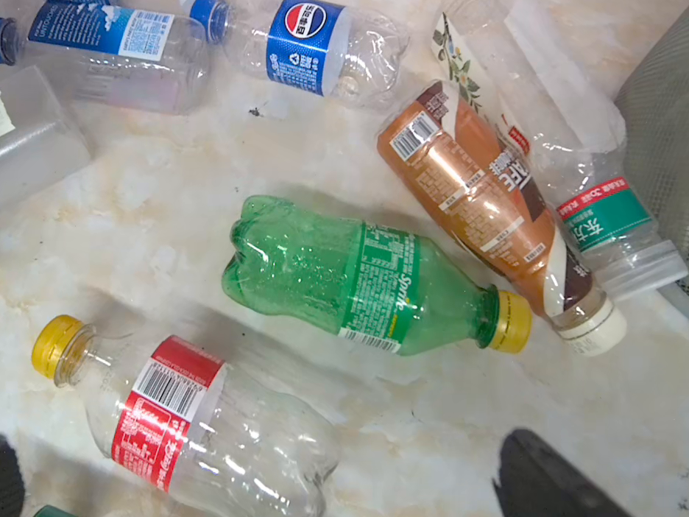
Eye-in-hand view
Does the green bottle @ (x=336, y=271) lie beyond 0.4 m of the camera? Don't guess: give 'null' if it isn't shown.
nope
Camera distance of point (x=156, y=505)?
Relative to the camera, point (x=156, y=505) sits at a depth of 0.270 m.
